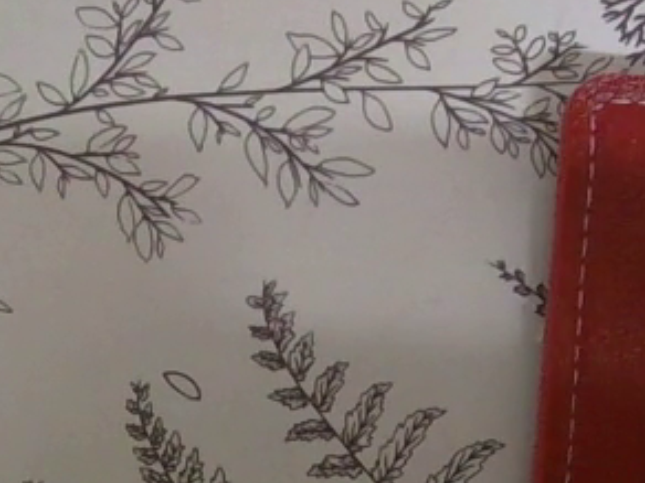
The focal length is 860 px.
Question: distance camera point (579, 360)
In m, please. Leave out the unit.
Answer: 0.10

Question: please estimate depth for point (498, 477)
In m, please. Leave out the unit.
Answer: 0.10

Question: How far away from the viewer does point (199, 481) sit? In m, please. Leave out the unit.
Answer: 0.10

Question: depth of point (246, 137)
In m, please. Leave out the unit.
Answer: 0.11

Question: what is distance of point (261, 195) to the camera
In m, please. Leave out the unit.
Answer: 0.11

